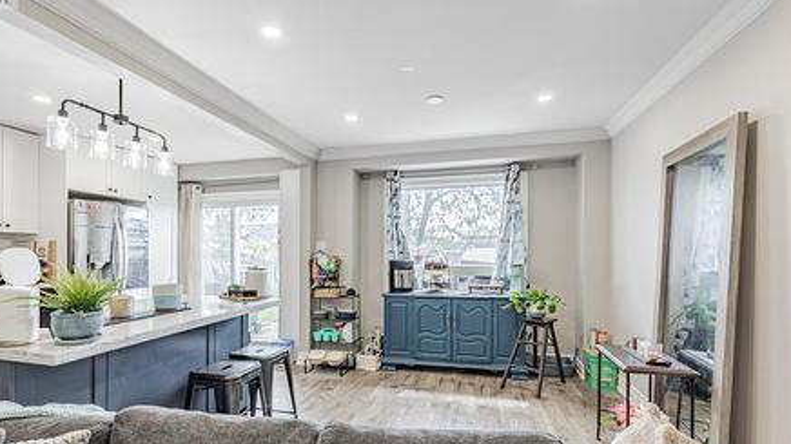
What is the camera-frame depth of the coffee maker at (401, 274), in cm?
500.8
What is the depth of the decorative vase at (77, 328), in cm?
186.5
